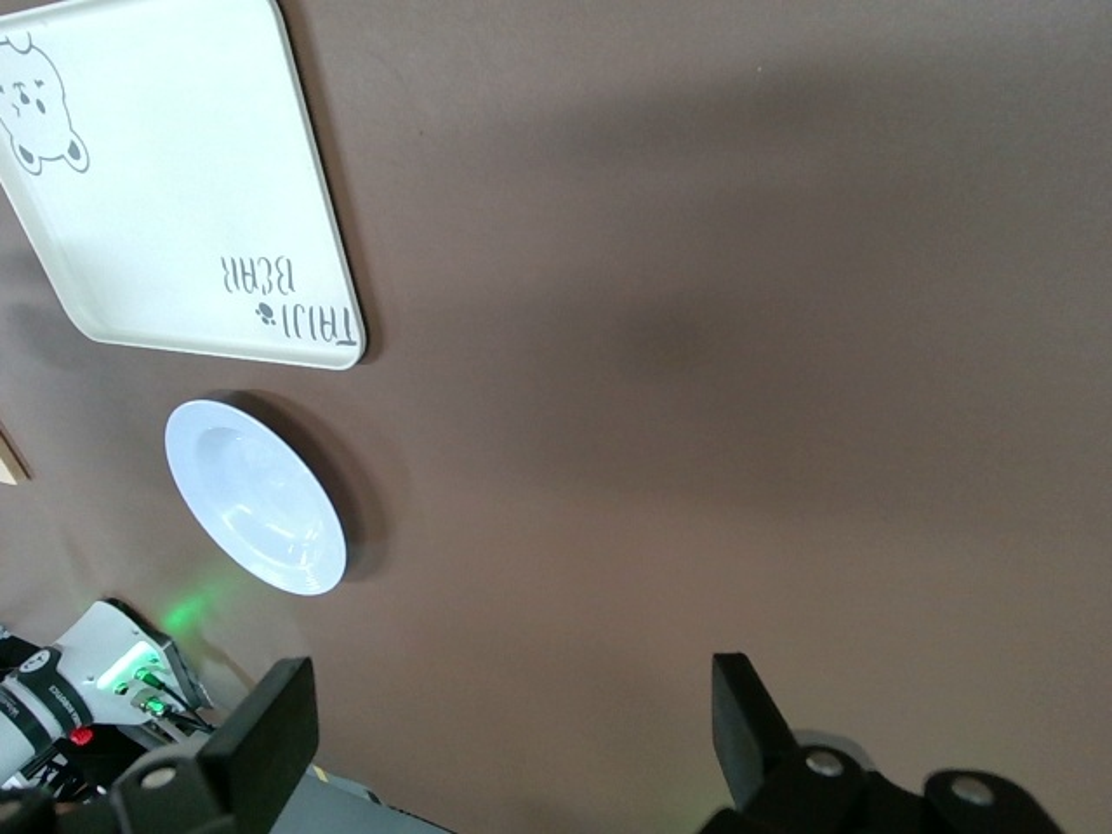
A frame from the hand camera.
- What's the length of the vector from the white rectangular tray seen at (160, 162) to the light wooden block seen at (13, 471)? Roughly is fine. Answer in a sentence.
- The estimated distance from the light wooden block seen at (13, 471) to the white rectangular tray seen at (160, 162) is 69 cm.
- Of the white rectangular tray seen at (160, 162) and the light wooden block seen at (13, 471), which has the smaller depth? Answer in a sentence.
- Comparing how far the white rectangular tray seen at (160, 162) and the light wooden block seen at (13, 471) are from the camera, the nearer is the white rectangular tray.
